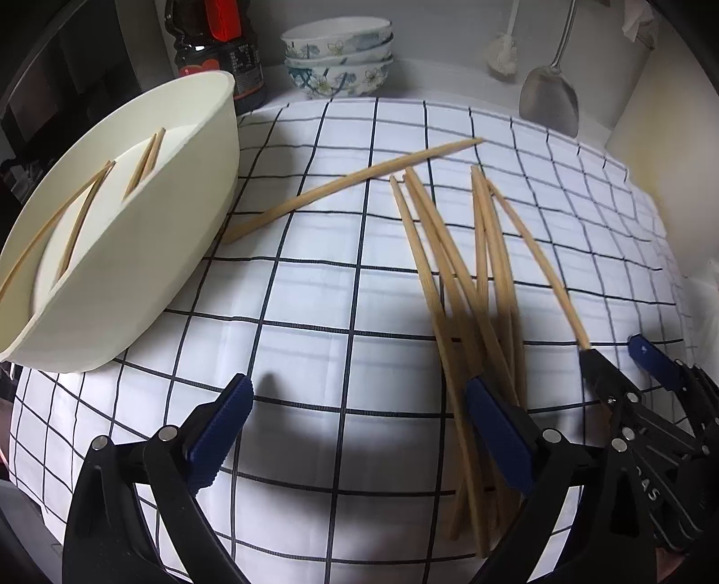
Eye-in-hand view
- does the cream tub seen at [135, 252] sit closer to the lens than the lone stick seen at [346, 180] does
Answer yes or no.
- yes
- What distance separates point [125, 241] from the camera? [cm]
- roughly 7.9 centimetres
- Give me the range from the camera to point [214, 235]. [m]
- roughly 0.149 metres
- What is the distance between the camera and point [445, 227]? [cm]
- roughly 16.4 centimetres
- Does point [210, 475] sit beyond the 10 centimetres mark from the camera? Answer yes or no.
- no
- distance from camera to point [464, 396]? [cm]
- roughly 12.1 centimetres
